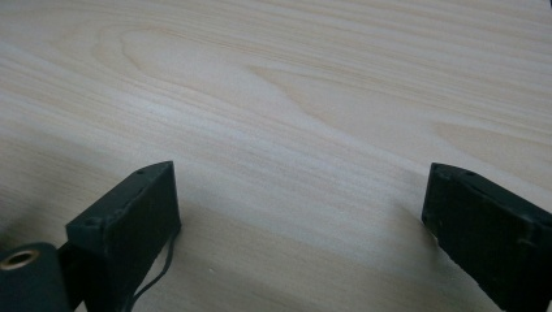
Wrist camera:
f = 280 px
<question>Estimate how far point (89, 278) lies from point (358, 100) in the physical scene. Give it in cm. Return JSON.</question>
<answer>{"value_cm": 11.5}</answer>
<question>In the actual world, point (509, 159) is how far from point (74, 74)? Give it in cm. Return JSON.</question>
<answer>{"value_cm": 19.6}</answer>
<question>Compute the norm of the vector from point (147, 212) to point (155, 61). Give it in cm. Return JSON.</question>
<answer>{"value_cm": 9.5}</answer>
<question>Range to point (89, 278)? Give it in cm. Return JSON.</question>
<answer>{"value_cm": 5.7}</answer>
